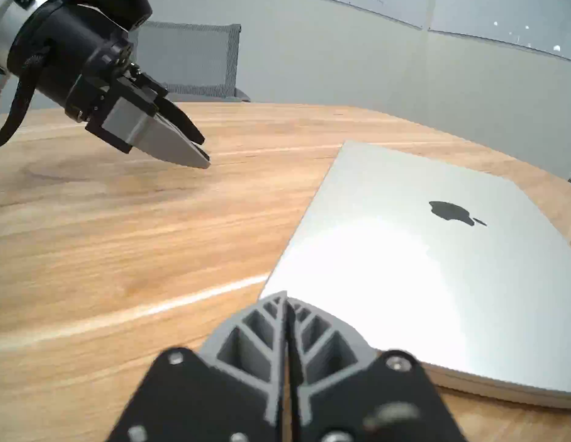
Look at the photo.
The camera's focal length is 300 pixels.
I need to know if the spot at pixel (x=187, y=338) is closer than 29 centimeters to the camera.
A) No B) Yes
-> B) Yes
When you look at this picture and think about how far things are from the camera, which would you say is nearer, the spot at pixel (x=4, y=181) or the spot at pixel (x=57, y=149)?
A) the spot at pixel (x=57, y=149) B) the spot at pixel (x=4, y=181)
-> B) the spot at pixel (x=4, y=181)
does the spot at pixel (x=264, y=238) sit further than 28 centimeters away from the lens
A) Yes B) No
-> B) No
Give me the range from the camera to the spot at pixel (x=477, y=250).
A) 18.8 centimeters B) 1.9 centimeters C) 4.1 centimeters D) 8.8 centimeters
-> A) 18.8 centimeters
